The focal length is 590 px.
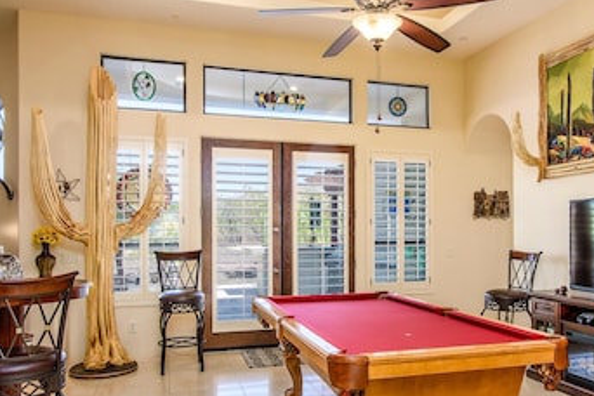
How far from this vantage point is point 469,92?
7837 mm

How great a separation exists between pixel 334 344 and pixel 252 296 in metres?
4.26

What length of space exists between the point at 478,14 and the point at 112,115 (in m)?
4.11

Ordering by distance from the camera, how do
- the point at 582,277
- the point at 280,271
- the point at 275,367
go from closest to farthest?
the point at 582,277 → the point at 275,367 → the point at 280,271

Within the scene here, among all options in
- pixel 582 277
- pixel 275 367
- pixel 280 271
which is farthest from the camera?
pixel 280 271

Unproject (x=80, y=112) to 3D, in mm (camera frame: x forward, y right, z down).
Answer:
(6910, -2334, -954)

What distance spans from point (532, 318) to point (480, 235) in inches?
105

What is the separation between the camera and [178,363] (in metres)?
6.54

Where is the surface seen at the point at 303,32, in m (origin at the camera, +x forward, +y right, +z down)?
(7.10, 0.09, -2.00)

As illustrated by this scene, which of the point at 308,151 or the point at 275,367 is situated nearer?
the point at 275,367

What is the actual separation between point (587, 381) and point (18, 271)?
4.51 m

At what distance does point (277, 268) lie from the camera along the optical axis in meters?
7.35

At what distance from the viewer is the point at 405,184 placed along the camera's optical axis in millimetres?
7766

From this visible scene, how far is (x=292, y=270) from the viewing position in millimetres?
7382

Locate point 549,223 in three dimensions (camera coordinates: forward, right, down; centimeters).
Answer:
(601, 272, 27)

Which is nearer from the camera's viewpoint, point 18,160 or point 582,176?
point 582,176

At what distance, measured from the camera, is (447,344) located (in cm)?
307

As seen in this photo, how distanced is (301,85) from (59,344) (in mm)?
4857

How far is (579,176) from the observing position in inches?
217

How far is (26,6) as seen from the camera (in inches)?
263

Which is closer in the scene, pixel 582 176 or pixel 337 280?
pixel 582 176

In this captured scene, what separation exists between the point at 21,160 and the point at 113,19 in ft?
6.01

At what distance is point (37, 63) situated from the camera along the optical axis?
683 centimetres
